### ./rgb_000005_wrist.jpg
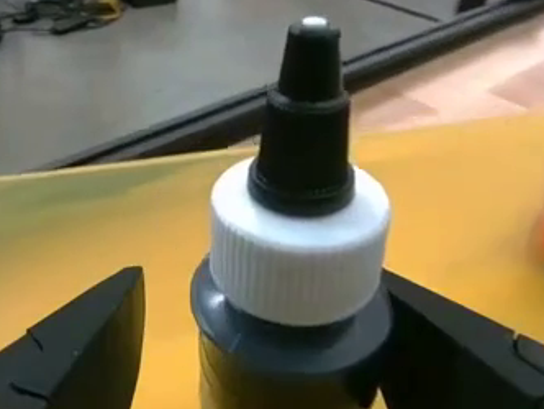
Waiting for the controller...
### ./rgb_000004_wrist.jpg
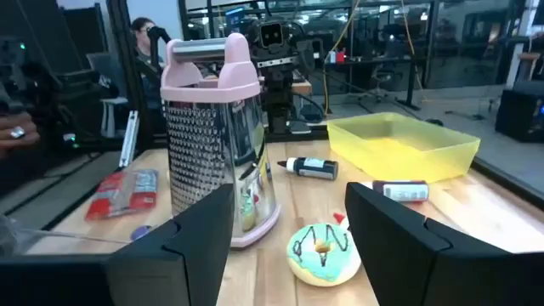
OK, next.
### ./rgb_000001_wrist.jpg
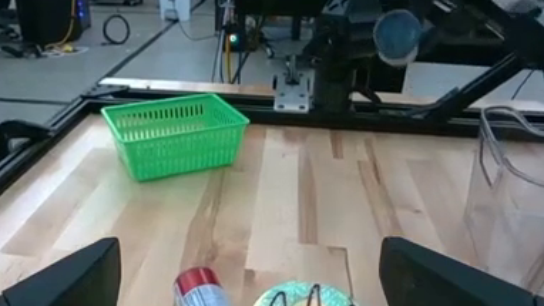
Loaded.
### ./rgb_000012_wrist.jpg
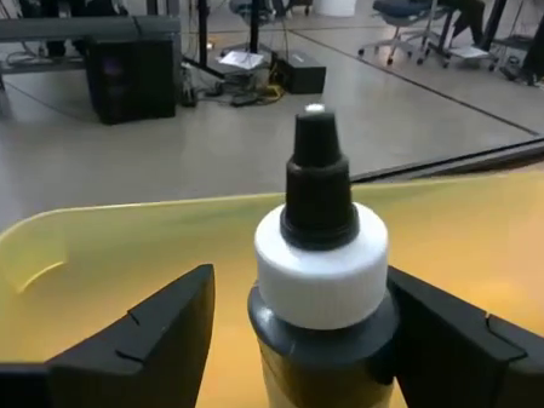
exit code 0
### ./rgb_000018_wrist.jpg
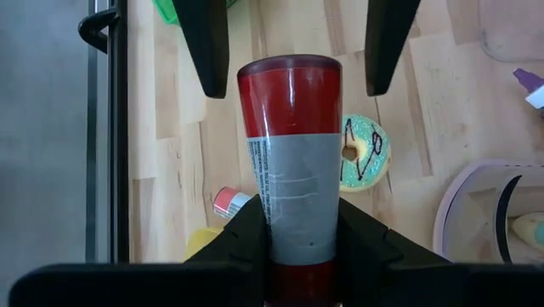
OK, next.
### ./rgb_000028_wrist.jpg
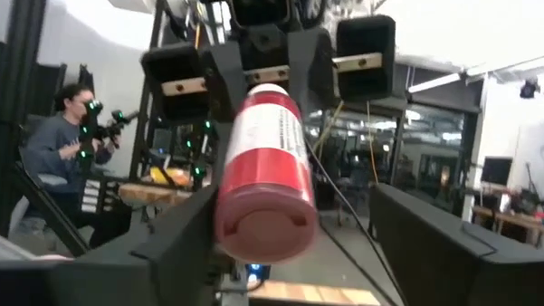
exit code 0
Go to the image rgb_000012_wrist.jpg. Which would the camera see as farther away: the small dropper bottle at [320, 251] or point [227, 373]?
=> point [227, 373]
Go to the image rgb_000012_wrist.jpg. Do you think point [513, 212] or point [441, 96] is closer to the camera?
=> point [513, 212]
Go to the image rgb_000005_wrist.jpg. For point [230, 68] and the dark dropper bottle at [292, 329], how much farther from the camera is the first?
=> ~2.31 meters
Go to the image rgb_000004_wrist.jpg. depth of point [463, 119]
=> ~3.66 meters
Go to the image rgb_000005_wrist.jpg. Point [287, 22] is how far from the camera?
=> ~2.89 meters
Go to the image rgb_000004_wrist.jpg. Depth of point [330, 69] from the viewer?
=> ~4.65 meters
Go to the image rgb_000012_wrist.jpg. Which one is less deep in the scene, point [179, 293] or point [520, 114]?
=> point [179, 293]
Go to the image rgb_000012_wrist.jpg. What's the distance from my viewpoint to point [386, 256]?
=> ~0.08 meters
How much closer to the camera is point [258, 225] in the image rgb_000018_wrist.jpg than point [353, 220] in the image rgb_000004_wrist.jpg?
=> 0.02 meters
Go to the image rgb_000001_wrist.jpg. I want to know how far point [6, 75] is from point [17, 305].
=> ~4.02 meters
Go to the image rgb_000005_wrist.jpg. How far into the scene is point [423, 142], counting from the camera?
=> ~0.20 meters
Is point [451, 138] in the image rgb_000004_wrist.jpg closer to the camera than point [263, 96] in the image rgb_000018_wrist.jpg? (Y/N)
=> N
